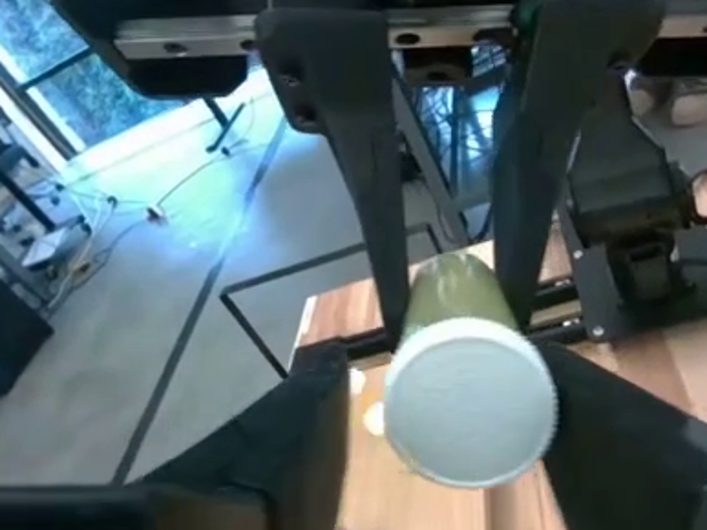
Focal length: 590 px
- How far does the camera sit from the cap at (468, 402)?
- It's roughly 3.4 inches from the lens.
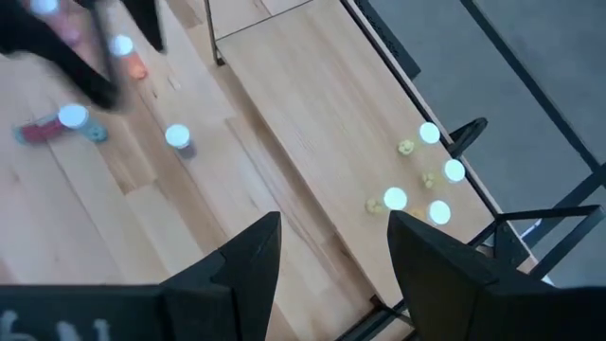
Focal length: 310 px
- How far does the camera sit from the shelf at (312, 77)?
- It's roughly 16.4 inches from the lens.
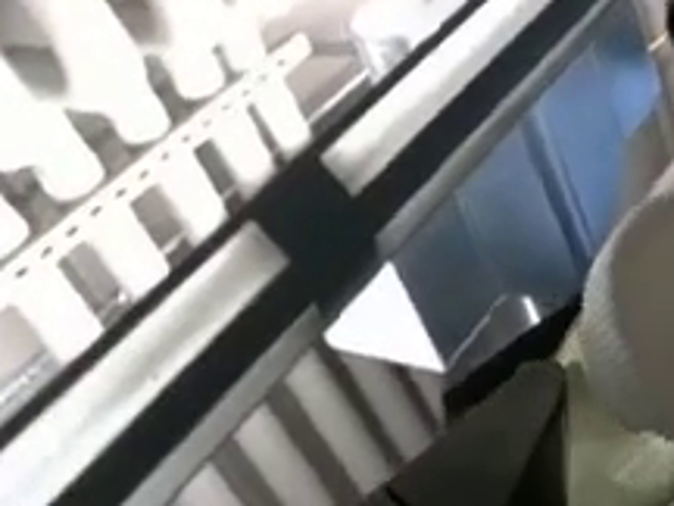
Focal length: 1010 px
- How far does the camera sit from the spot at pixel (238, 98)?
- It's roughly 71.4 inches from the lens.
